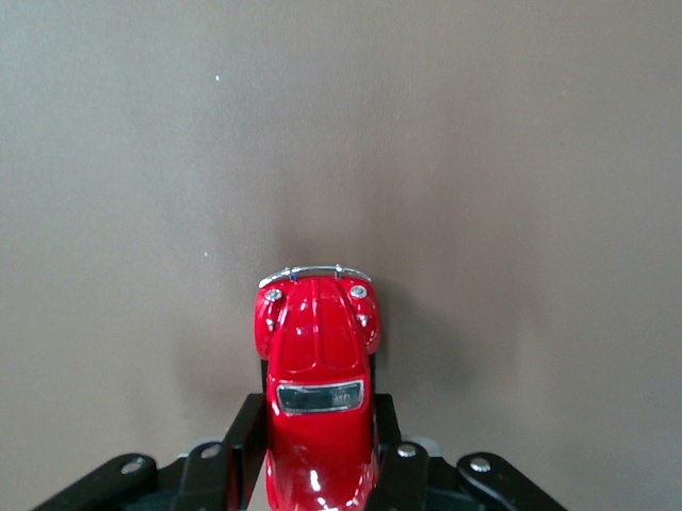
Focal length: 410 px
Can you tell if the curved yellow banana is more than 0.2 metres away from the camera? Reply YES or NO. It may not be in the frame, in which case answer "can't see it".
can't see it
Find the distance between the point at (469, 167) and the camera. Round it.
0.16 metres
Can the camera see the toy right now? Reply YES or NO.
YES
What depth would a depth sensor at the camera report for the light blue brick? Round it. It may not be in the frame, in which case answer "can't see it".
can't see it
